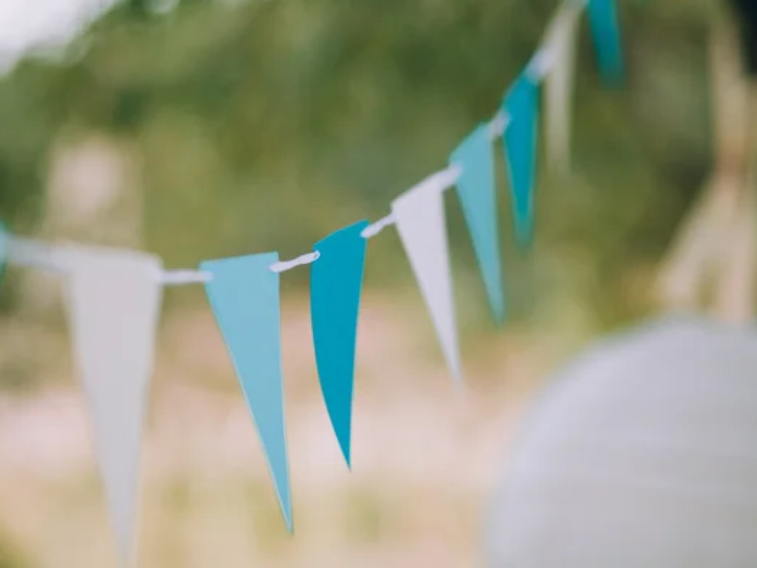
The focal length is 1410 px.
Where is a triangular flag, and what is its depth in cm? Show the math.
Location: (255, 351)
Edges: (238, 258), (290, 529)
Apparent size = √((290 − 238)² + (529 − 258)²) = 276 px
Real size ≈ 17.0 cm
Distance from the camera = focal length × real size ÷ apparent size = 1410 × 17.0 ÷ 276 = 86.8 cm
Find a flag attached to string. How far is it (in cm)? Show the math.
Location: (116, 364)
Edges: (107, 251), (127, 560)
Apparent size = √((127 − 107)² + (560 − 251)²) = 310 px
Real size ≈ 18.4 cm
Distance from the camera = focal length × real size ÷ apparent size = 1410 × 18.4 ÷ 310 = 83.7 cm
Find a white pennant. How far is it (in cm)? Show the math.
Location: (430, 260)
Edges: (415, 186), (457, 381)
Apparent size = √((457 − 415)² + (381 − 186)²) = 199 px
Real size ≈ 13.9 cm
Distance from the camera = focal length × real size ÷ apparent size = 1410 × 13.9 ÷ 199 = 98.5 cm
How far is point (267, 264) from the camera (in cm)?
87.3
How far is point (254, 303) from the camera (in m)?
0.88
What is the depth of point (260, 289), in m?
0.88
